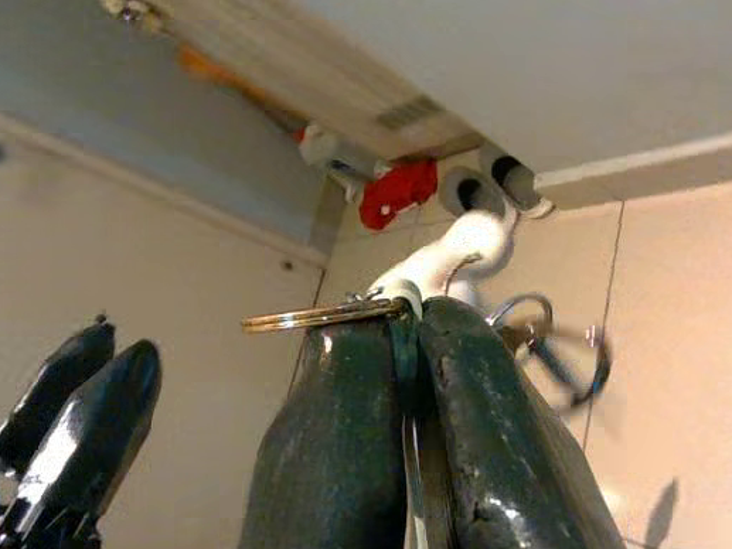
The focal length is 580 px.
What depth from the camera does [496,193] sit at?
1088 mm

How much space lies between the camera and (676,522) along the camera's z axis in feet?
2.429

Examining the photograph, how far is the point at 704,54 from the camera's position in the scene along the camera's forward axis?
63.0 centimetres

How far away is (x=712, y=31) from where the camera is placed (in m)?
0.598

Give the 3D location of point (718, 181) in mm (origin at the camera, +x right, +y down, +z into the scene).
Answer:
(497, -131, 811)

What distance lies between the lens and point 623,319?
85.6 centimetres

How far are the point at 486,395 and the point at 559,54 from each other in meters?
0.715

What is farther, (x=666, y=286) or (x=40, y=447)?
(x=666, y=286)

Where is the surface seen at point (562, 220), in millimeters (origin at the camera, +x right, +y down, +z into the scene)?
(340, -95, 994)

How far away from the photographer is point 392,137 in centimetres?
124.3

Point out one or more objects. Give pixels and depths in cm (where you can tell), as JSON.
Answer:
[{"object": "white fob", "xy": [463, 248]}, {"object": "keys", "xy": [394, 306], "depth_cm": 8.7}]

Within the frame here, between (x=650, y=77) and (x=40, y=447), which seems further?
(x=650, y=77)

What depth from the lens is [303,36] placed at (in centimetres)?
98.8

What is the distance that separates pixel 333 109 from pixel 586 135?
0.558m

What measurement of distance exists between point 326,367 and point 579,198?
0.955m

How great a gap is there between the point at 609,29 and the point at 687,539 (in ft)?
2.053

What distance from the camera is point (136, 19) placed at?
104.0 centimetres

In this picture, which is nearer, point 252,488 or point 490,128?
point 252,488
